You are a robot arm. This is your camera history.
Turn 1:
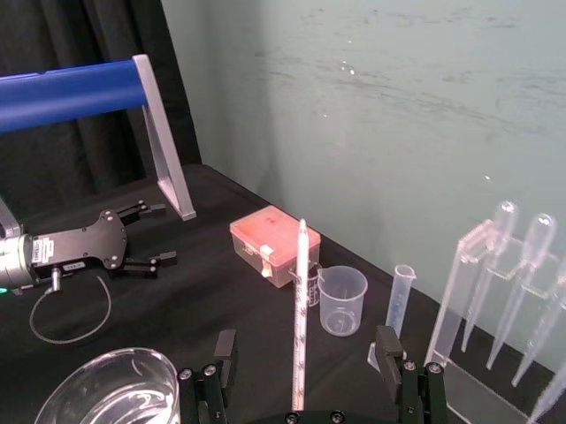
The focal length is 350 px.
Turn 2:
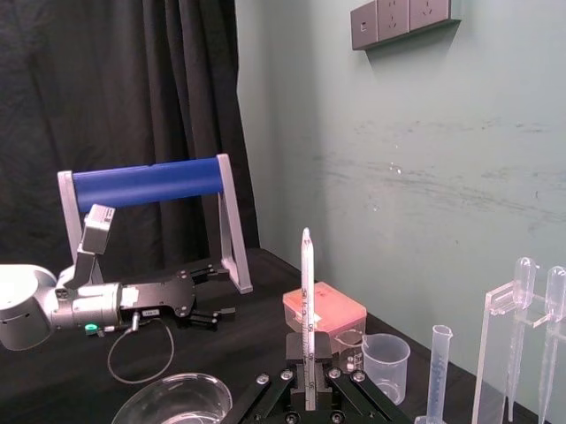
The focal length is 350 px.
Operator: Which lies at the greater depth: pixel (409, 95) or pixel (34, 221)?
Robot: Pixel (34, 221)
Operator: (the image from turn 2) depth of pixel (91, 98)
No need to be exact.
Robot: 1162 mm
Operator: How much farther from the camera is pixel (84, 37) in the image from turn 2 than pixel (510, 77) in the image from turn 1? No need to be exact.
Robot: 605 mm
